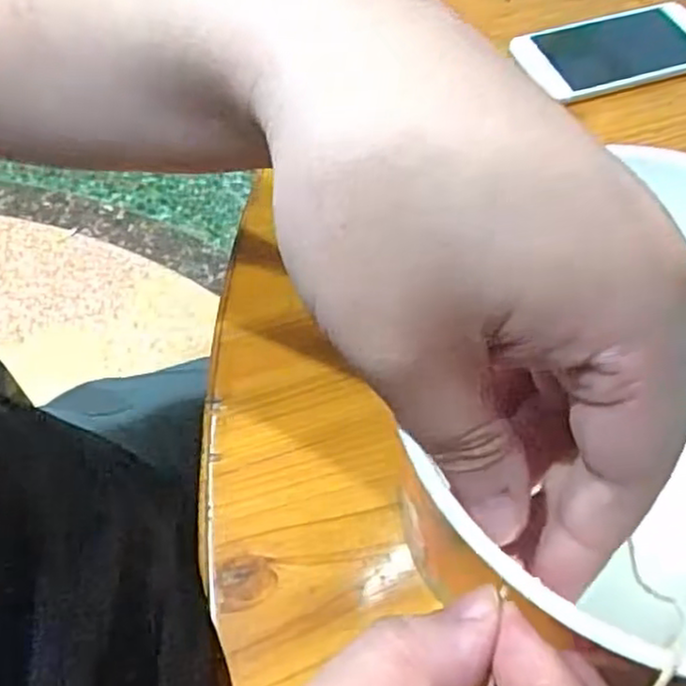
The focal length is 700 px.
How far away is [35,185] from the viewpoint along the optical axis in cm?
137.9

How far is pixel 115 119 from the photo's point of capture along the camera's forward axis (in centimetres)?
22.3

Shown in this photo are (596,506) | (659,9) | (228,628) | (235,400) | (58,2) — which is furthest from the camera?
(659,9)

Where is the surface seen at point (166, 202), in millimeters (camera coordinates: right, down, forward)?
(-354, -282, 1384)

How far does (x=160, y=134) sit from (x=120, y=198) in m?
1.253

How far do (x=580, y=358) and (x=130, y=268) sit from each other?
4.067ft

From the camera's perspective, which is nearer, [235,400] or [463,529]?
[463,529]

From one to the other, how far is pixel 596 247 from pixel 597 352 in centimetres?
2.2

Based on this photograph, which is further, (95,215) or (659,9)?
(95,215)

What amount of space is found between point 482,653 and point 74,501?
0.518ft

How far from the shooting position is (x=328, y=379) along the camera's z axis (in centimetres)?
34.5

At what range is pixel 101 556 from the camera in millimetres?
252

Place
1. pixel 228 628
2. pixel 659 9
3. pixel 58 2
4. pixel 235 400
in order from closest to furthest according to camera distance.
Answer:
pixel 58 2, pixel 228 628, pixel 235 400, pixel 659 9

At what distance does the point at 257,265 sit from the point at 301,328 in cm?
5.0

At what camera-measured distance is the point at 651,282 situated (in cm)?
13.9

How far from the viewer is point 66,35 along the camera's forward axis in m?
0.212

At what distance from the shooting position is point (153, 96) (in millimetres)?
196

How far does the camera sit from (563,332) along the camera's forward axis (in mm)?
144

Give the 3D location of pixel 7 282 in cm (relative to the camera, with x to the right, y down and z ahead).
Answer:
(-62.1, -11.2, 127.3)

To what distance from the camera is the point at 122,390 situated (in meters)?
0.533

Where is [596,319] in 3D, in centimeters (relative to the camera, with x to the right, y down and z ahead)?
(5.0, -0.5, 14.1)

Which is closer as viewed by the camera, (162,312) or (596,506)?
(596,506)

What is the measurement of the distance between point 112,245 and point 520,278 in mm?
1288
